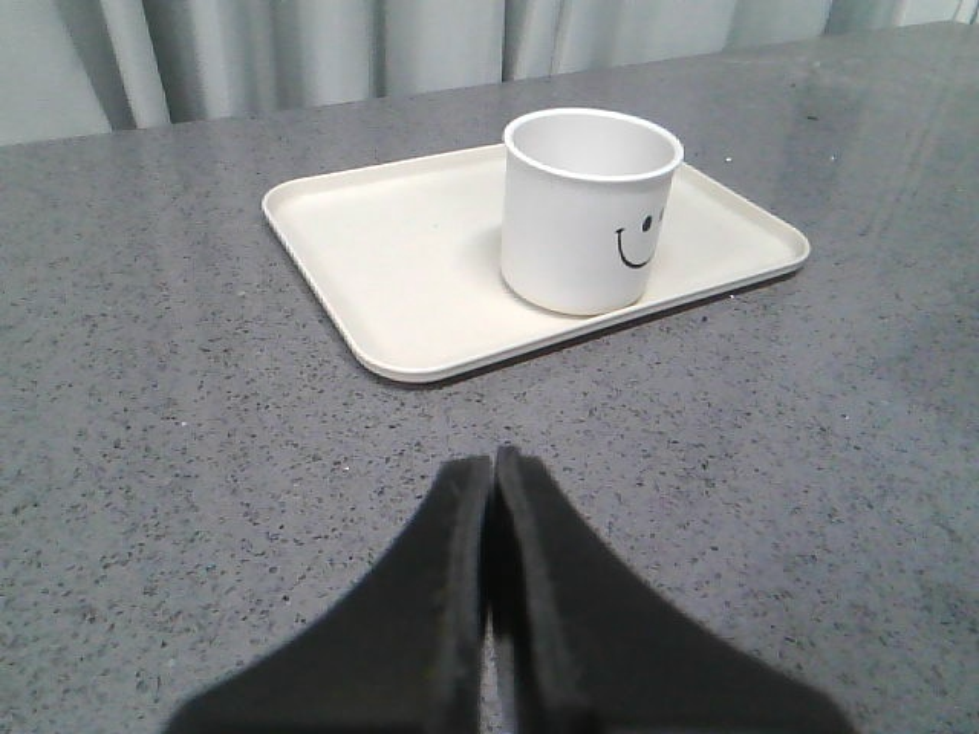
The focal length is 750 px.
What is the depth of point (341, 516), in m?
0.301
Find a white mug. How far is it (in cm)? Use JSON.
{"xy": [575, 210], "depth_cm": 37.0}
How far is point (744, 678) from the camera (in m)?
0.062
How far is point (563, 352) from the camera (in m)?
0.394
